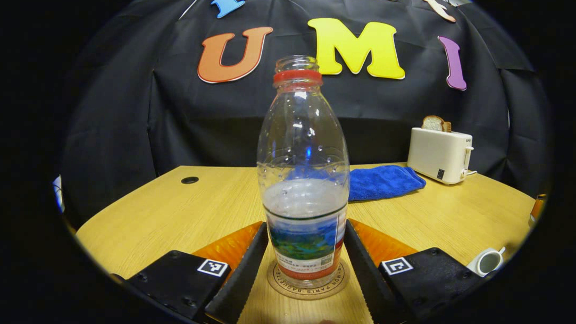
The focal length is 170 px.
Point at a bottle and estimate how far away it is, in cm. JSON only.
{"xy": [302, 160], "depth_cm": 8.3}
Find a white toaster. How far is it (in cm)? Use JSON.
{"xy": [440, 150], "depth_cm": 35.7}
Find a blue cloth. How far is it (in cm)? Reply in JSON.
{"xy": [383, 182], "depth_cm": 34.5}
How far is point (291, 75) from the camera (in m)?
0.082
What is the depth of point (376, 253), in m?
0.083
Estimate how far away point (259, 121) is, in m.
0.487
